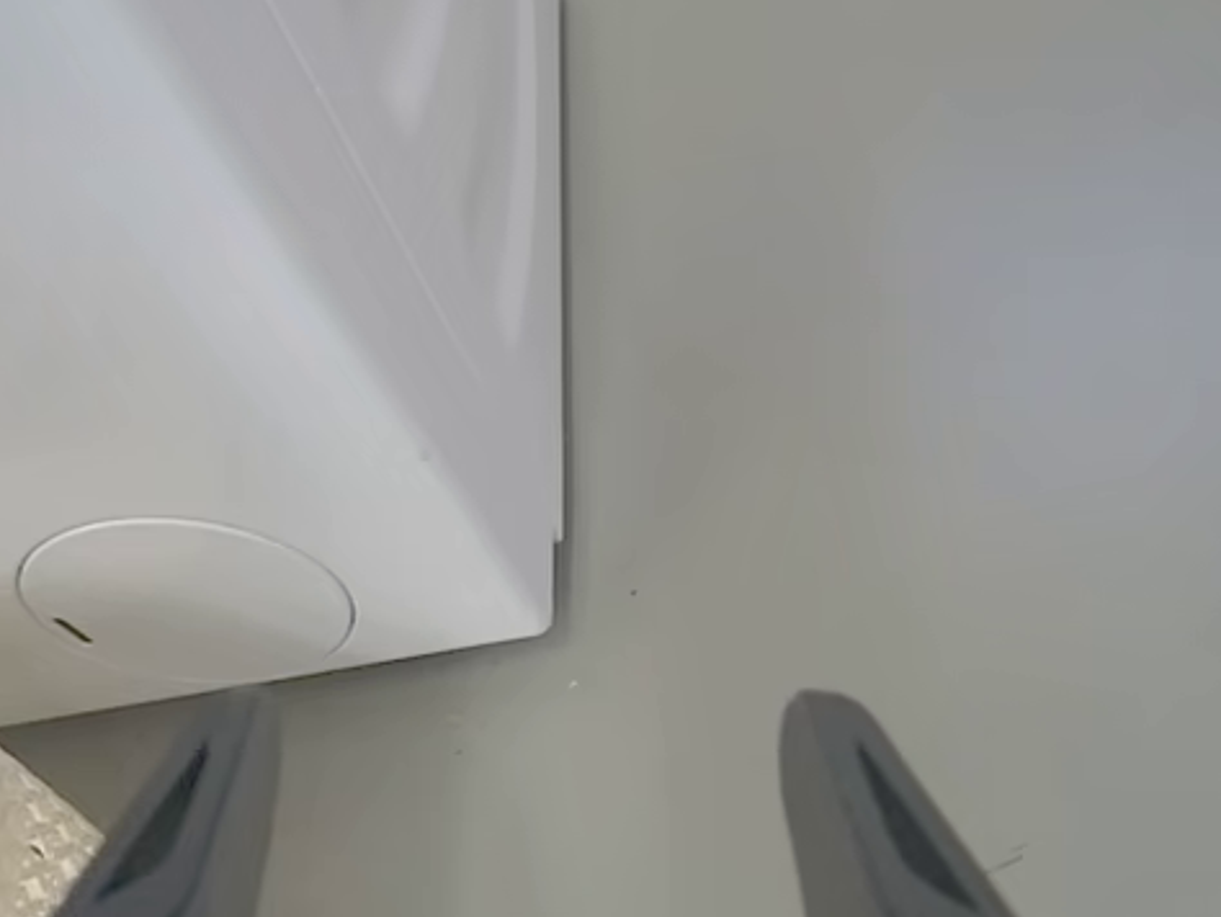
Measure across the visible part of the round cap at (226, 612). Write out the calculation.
Actual size ≈ 10.5 cm
Edge pixels: (32, 553), (338, 647)
Apparent size = √((338 - 32)² + (647 - 553)²) = 320 px
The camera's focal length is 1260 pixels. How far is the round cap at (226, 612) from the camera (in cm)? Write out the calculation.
Depth = focal length × actual size / apparent size = 1260 × 10.5 / 320 = 41.3 cm
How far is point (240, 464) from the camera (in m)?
0.343
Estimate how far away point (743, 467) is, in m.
0.454
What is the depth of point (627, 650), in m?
0.436
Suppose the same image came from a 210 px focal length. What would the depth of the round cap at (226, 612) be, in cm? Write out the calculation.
Depth = focal length × actual size / apparent size = 210 × 10.5 / 320 = 6.9 cm
